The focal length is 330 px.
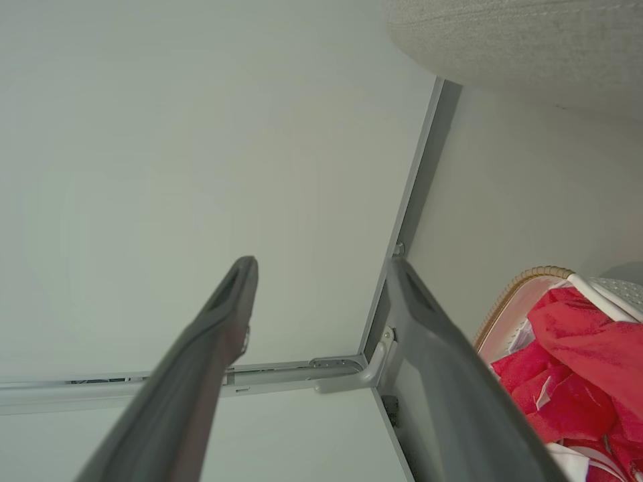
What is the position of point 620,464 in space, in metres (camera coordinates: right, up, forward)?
(0.332, -0.247, 0.336)

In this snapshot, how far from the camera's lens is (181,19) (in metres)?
0.579

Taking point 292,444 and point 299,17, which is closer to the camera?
point 299,17

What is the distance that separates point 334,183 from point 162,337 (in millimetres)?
623

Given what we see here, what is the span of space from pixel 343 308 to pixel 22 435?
870 millimetres

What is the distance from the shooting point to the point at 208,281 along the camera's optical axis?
2.724 feet

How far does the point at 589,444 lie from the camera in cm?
34.7

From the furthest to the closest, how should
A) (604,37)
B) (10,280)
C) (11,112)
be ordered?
1. (10,280)
2. (11,112)
3. (604,37)

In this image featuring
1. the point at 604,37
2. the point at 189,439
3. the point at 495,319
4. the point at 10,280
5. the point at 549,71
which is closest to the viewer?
the point at 189,439

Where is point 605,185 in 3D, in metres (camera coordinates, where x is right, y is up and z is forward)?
(0.395, 0.078, 0.463)

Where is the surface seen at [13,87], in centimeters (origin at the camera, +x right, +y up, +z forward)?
(-51.9, 26.1, 53.6)

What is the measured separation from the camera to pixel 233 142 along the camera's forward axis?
696mm

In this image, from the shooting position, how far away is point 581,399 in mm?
367

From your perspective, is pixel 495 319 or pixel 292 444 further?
pixel 292 444

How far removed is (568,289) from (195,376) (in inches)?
18.17

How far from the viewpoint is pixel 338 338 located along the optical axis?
1.066m

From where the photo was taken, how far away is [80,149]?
611 millimetres

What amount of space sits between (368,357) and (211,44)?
103.3cm

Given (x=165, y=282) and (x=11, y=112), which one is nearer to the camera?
(x=11, y=112)

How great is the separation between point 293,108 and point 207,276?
0.444 m

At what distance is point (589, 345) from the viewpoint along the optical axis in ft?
0.972

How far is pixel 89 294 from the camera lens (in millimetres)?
759

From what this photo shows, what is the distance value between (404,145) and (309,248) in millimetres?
335
